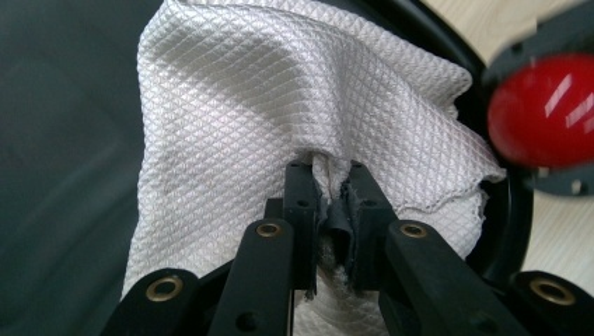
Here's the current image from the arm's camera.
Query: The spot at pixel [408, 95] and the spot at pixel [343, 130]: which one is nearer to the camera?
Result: the spot at pixel [343, 130]
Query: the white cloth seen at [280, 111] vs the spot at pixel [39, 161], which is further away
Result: the spot at pixel [39, 161]
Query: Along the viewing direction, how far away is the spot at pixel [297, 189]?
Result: 90 millimetres
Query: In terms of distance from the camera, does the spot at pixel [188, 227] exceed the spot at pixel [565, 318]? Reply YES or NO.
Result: YES
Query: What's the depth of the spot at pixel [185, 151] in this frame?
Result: 136 millimetres
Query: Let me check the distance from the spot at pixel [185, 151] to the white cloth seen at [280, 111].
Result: 50 millimetres
